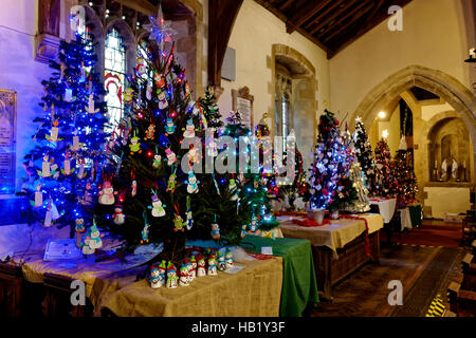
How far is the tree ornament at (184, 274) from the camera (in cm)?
199.0
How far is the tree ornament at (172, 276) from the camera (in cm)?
196.1
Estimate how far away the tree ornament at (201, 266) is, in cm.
217.2
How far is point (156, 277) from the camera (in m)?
1.950
